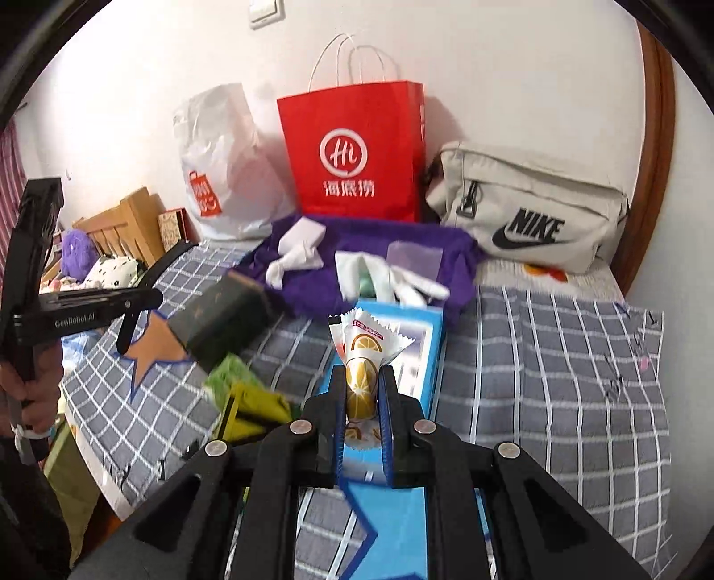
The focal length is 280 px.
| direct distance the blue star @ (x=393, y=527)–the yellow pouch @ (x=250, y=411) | 0.162 meters |
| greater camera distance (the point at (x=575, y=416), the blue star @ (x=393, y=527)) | the point at (x=575, y=416) |
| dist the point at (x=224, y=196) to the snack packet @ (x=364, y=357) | 0.465 meters |
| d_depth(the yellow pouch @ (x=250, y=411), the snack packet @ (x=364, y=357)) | 0.108 meters |
